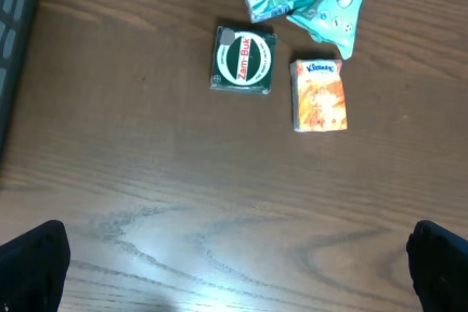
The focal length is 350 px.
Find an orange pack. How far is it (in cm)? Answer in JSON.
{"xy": [317, 88], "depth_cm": 35.6}
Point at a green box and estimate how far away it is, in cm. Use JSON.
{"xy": [246, 47], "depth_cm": 36.2}
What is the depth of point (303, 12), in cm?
36.5
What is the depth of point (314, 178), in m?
0.384
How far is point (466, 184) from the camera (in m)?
0.399
